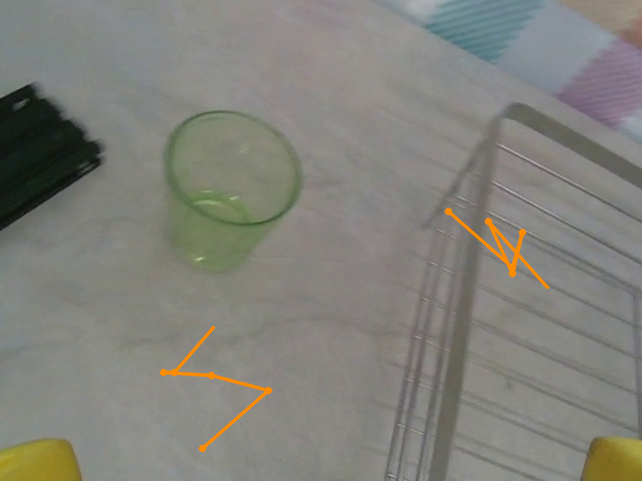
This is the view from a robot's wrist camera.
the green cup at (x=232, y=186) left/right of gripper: Left
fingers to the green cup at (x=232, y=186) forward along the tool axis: 27 centimeters
